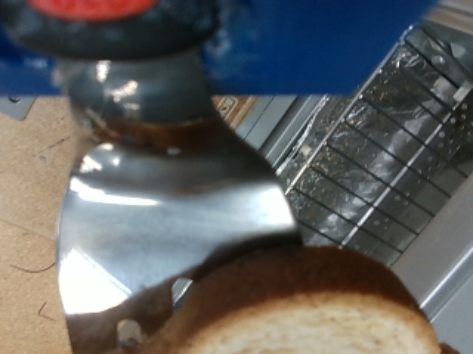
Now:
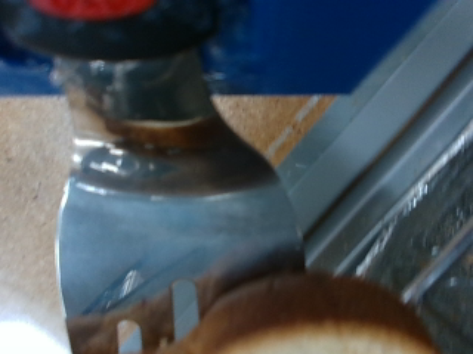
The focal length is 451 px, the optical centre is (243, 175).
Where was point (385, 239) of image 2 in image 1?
[311, 123]
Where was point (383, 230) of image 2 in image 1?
[310, 119]
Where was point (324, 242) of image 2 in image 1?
[285, 128]
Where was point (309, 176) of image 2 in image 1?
[275, 98]
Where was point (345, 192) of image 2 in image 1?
[292, 104]
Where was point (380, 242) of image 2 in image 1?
[309, 124]
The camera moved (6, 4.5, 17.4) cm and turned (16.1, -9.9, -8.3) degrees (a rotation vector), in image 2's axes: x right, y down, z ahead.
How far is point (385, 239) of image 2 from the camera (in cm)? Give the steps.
In image 1: (311, 123)
Lens distortion: small
With the camera's turn undone = (311, 123) rotated by (-16.1, 9.9, 8.3) degrees = (393, 268)
Disparity in y = 268 − 239 = 29 px
Pixels from centre = 268 − 175 = 93 px
Depth = (focal length × move down − pixels from centre × move ahead) / disparity = (451 × 4.5 − 93 × 17.4) / 29 = (2029.5 − 1618.2) / 29 = 411.3 / 29 = 14.2 cm
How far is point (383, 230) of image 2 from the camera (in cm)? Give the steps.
In image 1: (310, 119)
Lens distortion: small
With the camera's turn undone = (310, 119) rotated by (-16.1, 9.9, 8.3) degrees = (392, 264)
Disparity in y = 264 − 230 = 34 px
Pixels from centre = 264 − 175 = 89 px
Depth = (focal length × move down − pixels from centre × move ahead) / disparity = (451 × 4.5 − 89 × 17.4) / 34 = (2029.5 − 1548.6) / 34 = 480.9 / 34 = 14.1 cm
